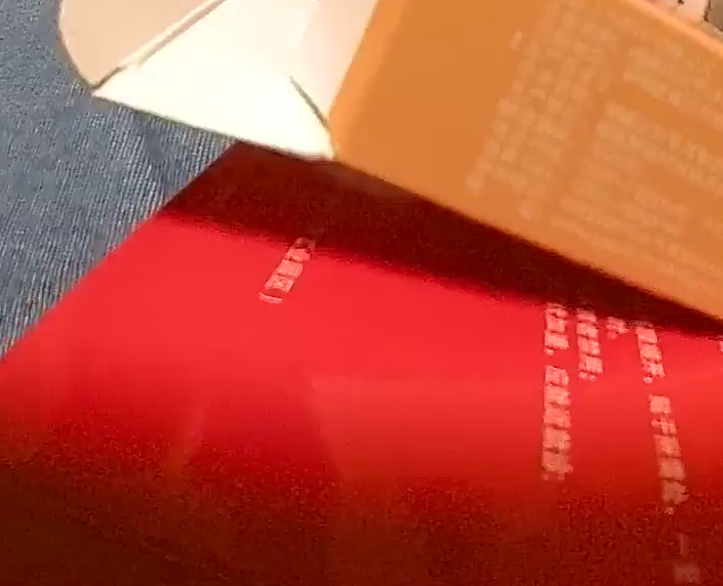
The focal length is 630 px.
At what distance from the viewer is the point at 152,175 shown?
0.452ft

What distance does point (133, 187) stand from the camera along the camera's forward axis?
137mm

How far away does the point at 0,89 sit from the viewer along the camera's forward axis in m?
0.153

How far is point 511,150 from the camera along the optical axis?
0.059 m

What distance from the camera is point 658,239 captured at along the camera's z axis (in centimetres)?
6.2

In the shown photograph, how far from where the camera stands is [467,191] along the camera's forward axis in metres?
0.061

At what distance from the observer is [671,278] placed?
6.5 cm

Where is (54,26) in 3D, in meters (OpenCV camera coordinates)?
(-0.095, -0.076, 0.163)

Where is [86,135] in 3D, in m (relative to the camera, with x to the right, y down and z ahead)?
(-0.069, -0.037, 0.144)

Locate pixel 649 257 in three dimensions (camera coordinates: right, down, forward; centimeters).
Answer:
(3.1, -0.3, 6.4)

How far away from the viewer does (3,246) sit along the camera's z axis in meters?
0.131

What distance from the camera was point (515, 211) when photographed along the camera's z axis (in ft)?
0.202
